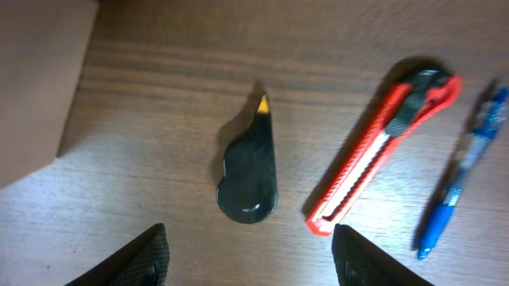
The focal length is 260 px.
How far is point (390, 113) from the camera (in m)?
0.170
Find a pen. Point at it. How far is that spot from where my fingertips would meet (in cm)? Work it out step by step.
Where the fingertips would meet: at (251, 237), depth ≈ 9.5 cm
Pen: at (478, 139), depth ≈ 17.6 cm
Forward = object depth - fingertip depth = 17.6 - 9.5 = 8.1 cm
Right of the fingertips ≈ 15.6 cm
Down from the fingertips ≈ -3.7 cm
Total distance = sqrt(forward^2 + right^2 + down^2) = sqrt(8.1^2 + 15.6^2 + (-3.7)^2) = 18.0 cm
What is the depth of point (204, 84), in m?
0.181
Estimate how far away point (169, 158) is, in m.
0.203
